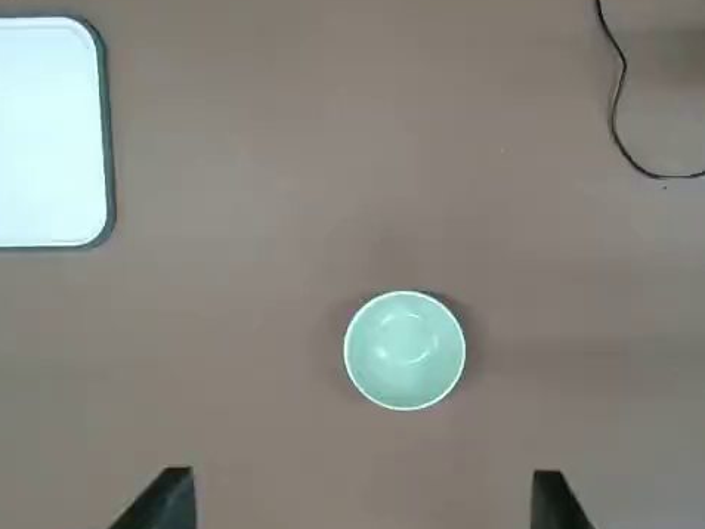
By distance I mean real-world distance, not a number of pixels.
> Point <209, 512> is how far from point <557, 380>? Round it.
approx. 42 centimetres
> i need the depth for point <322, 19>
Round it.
approx. 61 centimetres
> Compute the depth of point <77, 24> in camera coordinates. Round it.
approx. 63 centimetres
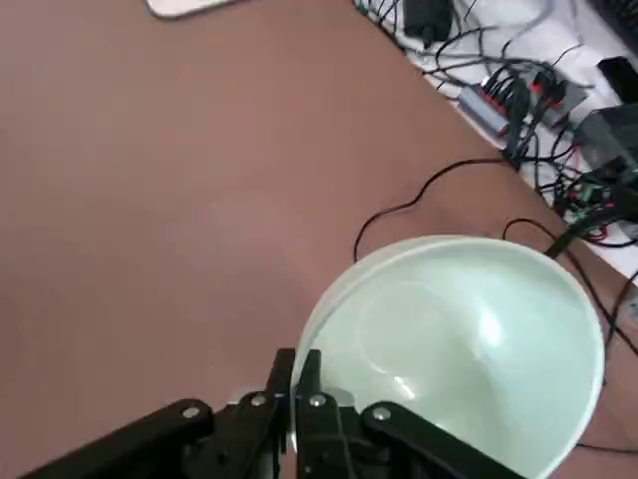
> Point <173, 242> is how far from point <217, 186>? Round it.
approx. 10 centimetres
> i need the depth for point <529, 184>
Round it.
approx. 55 centimetres
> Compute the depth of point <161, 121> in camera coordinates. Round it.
approx. 59 centimetres
